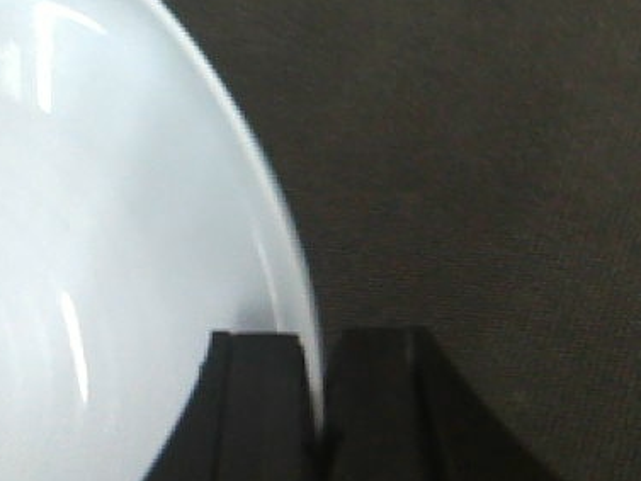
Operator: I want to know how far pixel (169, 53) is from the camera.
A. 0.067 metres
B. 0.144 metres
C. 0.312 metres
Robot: B
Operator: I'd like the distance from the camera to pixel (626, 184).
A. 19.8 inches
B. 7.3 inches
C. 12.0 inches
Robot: C
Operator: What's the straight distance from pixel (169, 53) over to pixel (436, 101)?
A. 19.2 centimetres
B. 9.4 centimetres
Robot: A
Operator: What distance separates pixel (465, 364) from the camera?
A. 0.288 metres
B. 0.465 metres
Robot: A
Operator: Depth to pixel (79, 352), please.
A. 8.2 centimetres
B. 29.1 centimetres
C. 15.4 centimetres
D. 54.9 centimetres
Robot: C
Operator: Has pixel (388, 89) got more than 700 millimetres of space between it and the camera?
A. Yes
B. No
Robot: B
